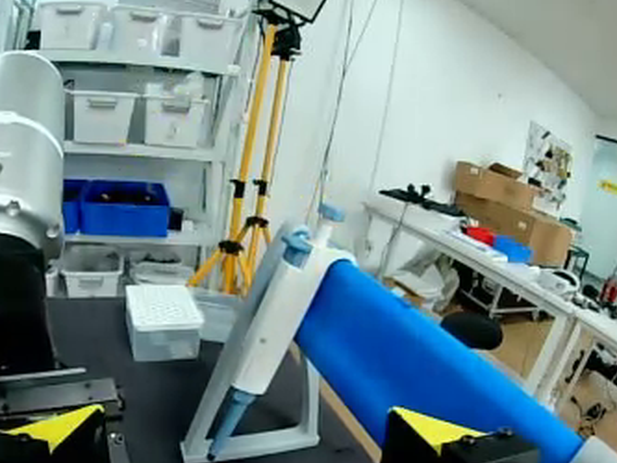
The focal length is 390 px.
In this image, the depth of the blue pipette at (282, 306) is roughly 25 cm.
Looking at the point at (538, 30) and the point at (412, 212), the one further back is the point at (538, 30).
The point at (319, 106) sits 253 cm from the camera.
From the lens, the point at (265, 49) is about 157 cm away.
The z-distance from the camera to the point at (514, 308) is 298 cm.
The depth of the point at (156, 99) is 152 cm.
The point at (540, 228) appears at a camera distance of 270 cm.
